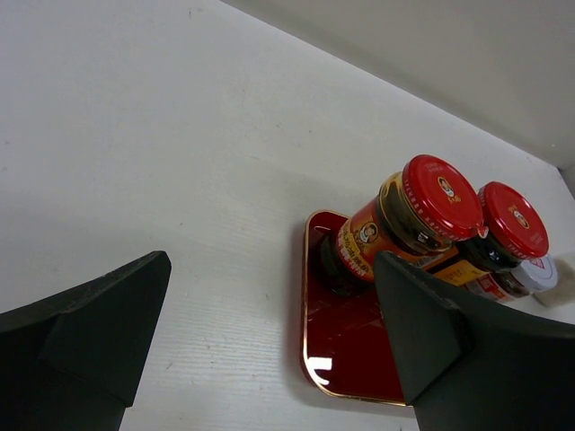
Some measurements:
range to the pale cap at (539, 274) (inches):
12.2
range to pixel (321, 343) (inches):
11.3
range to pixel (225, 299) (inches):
10.8
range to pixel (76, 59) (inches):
12.8
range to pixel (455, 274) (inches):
11.3
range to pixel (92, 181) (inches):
10.8
